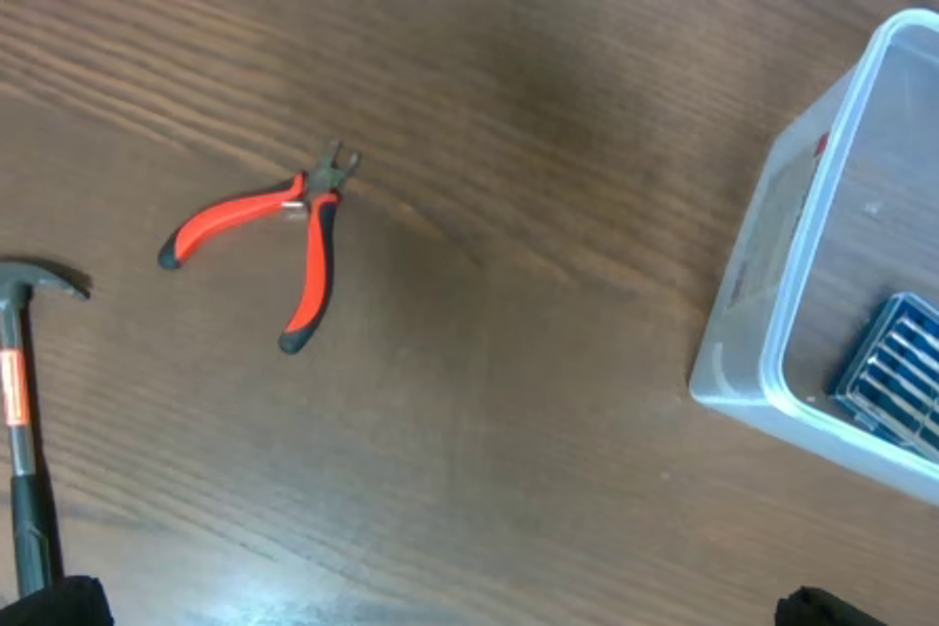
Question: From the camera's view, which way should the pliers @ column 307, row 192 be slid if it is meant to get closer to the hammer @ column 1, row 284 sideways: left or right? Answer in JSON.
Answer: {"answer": "left"}

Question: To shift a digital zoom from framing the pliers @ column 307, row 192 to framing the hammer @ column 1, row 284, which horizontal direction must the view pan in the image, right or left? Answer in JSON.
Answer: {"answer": "left"}

